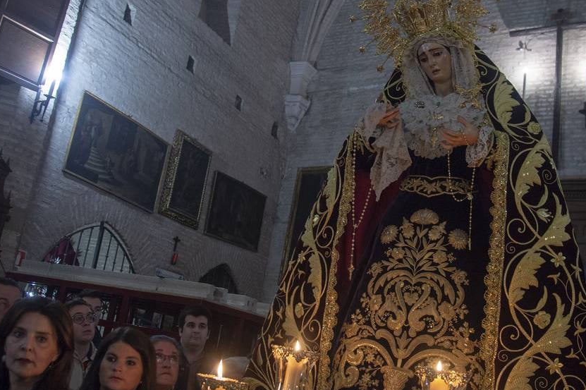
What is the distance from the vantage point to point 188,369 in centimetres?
446

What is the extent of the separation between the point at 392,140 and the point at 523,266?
2.96ft

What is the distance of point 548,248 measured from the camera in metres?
2.97

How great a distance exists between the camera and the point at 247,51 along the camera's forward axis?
524 inches

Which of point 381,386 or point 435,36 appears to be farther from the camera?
point 435,36

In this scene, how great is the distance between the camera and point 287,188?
14101 mm

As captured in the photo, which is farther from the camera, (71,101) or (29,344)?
(71,101)

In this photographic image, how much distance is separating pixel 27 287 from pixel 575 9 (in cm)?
958

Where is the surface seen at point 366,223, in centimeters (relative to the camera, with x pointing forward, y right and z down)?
(352, 38, 15)

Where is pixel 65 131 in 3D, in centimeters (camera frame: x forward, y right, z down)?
(955, -307, -86)

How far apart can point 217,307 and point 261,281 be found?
4.97m

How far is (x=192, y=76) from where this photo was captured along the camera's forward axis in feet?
39.2

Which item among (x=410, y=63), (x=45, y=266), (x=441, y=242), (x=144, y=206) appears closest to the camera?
(x=441, y=242)

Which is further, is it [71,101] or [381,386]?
[71,101]

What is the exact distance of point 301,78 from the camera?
14269mm

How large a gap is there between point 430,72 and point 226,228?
364 inches

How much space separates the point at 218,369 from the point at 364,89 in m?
11.3

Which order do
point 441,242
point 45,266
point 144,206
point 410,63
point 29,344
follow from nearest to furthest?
point 29,344, point 441,242, point 410,63, point 45,266, point 144,206

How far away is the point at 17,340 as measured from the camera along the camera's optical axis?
8.61ft

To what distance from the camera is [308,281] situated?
11.0 feet

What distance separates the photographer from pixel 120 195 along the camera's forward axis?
410 inches

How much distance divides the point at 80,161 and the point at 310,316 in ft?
23.9

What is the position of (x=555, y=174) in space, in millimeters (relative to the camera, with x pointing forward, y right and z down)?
(3150, 1221, -95)
